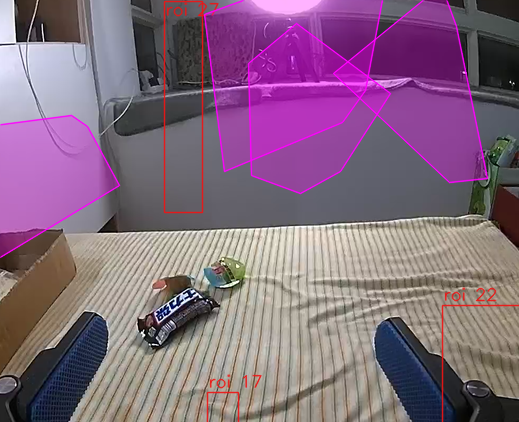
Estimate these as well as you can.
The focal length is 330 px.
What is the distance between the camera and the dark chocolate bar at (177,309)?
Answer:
0.291 m
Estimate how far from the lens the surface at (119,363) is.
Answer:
0.245 m
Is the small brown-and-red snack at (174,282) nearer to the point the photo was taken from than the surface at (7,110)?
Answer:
yes
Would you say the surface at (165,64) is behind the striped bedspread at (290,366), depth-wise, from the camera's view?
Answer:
yes
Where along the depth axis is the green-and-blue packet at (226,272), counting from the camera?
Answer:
0.349 m
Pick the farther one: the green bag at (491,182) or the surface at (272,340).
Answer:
the green bag at (491,182)
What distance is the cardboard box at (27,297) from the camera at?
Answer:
0.272 m
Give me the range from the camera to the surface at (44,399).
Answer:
0.056 m
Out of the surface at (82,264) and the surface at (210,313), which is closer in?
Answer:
the surface at (210,313)
